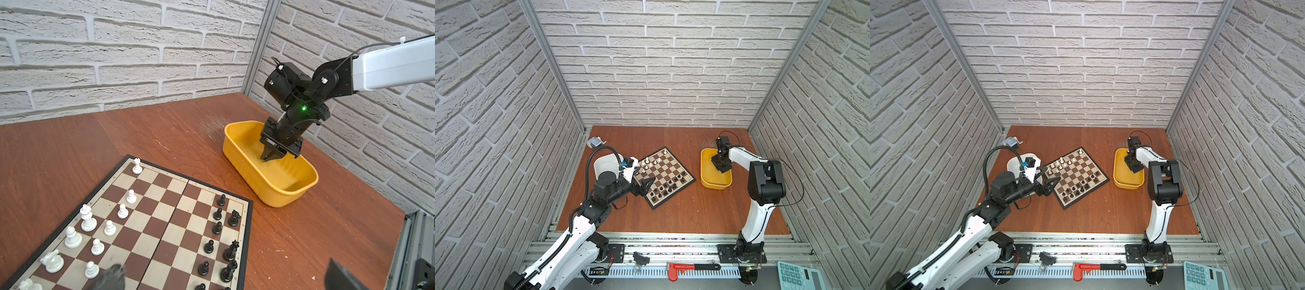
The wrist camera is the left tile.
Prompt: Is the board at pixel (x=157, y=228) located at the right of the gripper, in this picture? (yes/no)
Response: no

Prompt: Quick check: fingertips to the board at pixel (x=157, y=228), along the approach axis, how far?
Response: about 0.197 m

